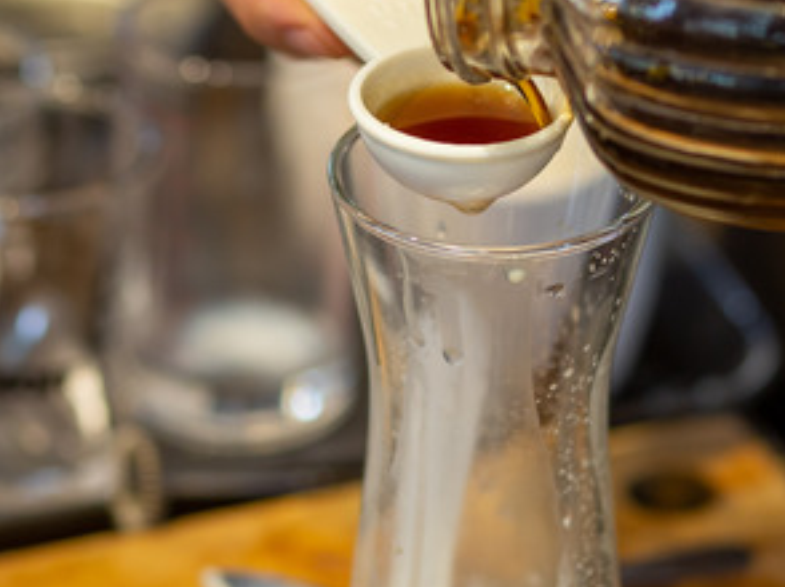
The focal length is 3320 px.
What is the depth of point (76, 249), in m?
0.782
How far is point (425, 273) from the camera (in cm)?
60.3
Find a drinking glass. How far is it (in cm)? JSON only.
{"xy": [233, 236], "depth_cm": 82.9}
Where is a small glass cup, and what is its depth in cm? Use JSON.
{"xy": [22, 305], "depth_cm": 78.8}
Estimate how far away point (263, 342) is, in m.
0.821
